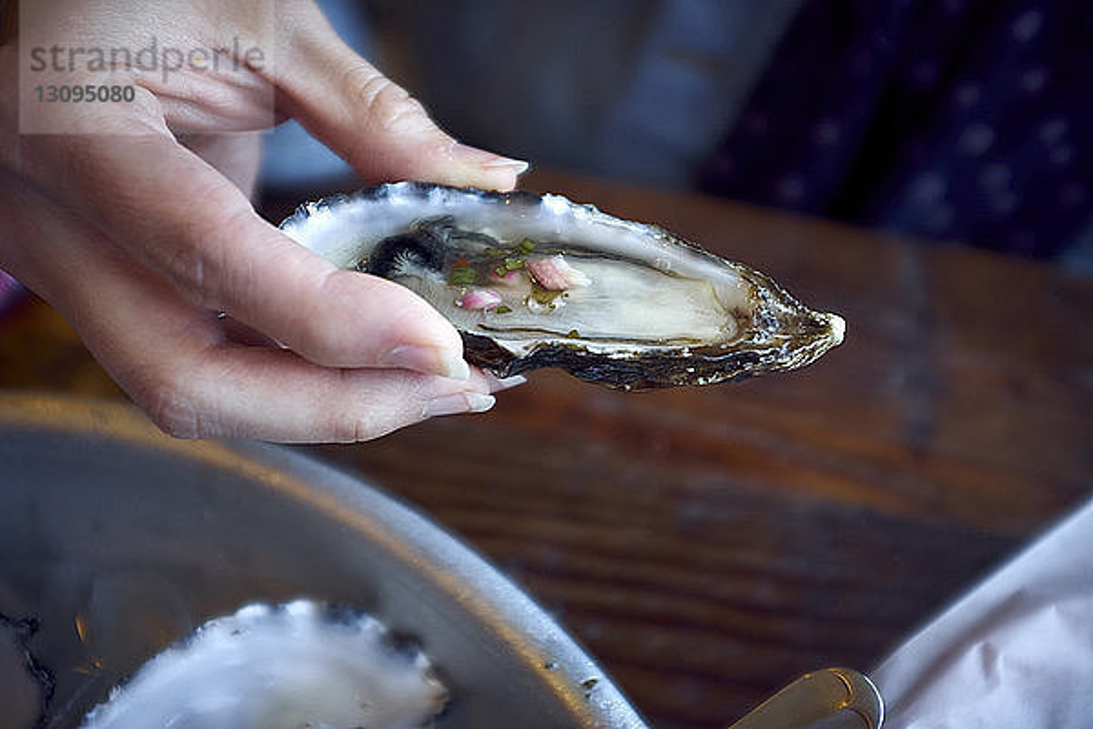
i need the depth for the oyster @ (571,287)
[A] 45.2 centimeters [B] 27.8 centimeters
B

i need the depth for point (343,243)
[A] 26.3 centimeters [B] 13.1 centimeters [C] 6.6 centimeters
A

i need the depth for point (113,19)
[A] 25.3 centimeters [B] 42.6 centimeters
A

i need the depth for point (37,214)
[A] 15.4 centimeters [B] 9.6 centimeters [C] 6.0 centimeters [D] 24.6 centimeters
D

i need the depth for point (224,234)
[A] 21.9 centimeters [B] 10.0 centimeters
A

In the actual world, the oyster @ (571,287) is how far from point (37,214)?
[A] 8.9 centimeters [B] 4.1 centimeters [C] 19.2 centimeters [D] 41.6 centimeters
A

